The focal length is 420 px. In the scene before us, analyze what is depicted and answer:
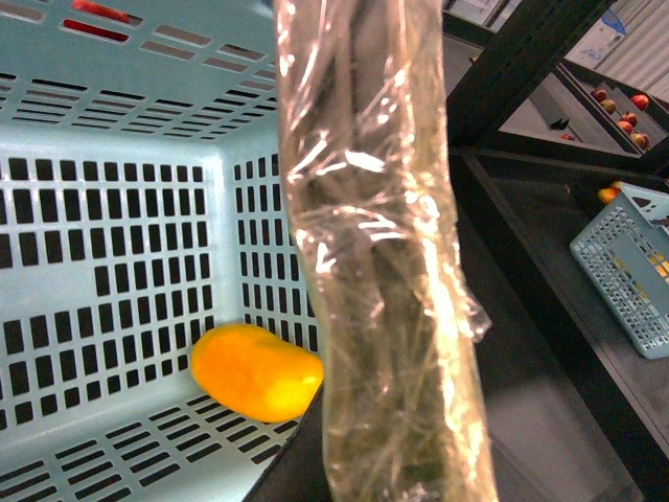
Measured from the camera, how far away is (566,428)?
0.74m

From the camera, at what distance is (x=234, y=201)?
35.7cm

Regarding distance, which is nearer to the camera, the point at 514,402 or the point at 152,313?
the point at 152,313

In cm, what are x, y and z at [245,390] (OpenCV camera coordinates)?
(-6.3, 9.4, 29.3)

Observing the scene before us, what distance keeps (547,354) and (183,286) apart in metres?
0.79

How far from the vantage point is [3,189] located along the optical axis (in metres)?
0.26

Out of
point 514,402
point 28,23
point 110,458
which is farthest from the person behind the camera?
point 514,402

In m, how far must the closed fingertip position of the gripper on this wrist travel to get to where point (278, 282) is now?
0.24

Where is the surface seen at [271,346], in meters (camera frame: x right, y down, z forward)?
(-0.047, 0.067, 0.311)

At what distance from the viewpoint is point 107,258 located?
1.012ft

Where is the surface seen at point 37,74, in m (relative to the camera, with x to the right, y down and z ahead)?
(-0.139, -0.085, 0.193)

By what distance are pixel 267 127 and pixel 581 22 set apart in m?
0.79

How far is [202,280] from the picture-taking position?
0.36 metres

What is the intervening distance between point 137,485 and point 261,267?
0.17m

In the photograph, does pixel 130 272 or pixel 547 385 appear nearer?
pixel 130 272

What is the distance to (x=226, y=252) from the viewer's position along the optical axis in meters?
0.37

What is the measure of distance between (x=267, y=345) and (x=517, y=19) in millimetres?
788

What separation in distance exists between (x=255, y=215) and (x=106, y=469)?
0.668ft

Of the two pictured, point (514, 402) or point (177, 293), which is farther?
point (514, 402)

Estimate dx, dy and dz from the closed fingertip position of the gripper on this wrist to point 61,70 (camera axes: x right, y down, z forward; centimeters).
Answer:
(-13.7, -10.5, 9.0)

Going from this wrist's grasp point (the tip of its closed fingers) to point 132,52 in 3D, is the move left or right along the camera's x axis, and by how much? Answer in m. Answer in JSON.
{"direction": "left", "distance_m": 0.101}

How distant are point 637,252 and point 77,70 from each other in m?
1.07

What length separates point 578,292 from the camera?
3.106 ft

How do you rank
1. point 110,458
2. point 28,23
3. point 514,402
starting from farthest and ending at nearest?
point 514,402 → point 110,458 → point 28,23

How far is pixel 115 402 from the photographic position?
1.029 feet

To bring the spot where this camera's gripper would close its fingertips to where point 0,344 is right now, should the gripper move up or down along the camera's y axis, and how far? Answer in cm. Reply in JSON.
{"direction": "down", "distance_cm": 3.9}

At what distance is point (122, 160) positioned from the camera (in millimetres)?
310
